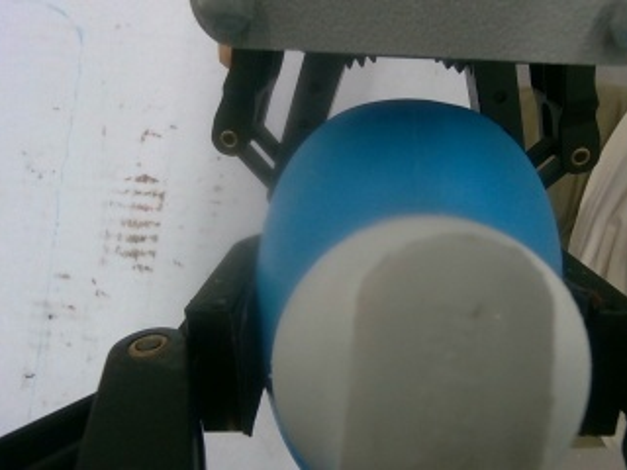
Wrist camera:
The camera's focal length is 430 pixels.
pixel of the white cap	(430, 343)
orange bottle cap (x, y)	no orange bottle cap visible
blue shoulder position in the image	(406, 161)
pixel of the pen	pen not found
